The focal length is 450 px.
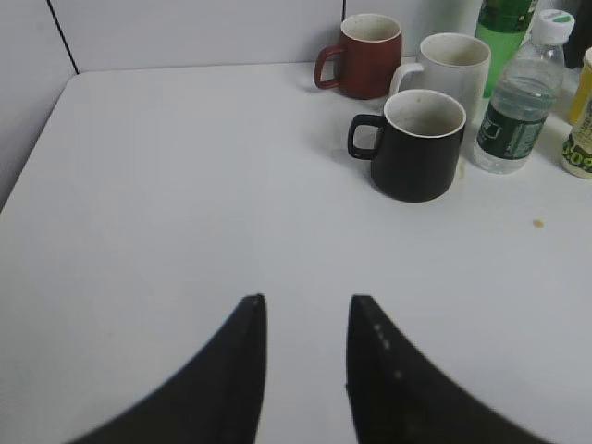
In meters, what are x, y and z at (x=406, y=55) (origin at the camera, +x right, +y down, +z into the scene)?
(0.169, -0.231, 0.699)

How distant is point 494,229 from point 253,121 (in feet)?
1.031

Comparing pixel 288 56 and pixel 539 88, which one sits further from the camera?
pixel 288 56

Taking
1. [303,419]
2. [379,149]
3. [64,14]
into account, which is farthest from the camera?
[64,14]

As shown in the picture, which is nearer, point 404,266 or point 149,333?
point 149,333

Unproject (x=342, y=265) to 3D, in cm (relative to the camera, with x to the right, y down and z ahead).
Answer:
(4.4, 5.6, 42.9)

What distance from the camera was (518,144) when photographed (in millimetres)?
481

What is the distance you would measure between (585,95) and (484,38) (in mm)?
137

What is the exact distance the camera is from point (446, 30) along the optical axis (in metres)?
0.676

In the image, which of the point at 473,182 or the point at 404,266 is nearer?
the point at 404,266

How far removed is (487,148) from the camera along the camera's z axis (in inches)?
19.60

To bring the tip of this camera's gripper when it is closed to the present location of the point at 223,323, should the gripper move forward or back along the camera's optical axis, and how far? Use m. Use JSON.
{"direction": "forward", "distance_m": 0.270}

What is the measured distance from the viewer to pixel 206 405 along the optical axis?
0.070m

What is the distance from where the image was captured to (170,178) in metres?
0.515

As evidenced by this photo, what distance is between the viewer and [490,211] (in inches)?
18.74

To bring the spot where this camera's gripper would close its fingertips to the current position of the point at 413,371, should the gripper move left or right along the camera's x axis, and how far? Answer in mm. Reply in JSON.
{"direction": "right", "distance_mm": 19}

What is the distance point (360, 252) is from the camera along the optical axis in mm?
441

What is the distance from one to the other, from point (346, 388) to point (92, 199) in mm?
331

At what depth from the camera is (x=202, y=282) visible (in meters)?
0.419

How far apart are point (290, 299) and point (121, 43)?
464mm

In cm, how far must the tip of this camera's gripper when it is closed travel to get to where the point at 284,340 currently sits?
27.0

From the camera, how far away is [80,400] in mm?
349

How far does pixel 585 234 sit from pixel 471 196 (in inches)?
4.39

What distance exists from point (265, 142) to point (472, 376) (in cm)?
33.9

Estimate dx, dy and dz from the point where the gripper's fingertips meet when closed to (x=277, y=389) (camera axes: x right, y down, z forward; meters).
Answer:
(-0.016, 0.109, 0.231)

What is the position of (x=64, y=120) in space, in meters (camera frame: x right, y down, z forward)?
(-0.300, -0.111, 0.594)

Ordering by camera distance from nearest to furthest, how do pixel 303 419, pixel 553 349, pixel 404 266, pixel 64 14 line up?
1. pixel 303 419
2. pixel 553 349
3. pixel 404 266
4. pixel 64 14
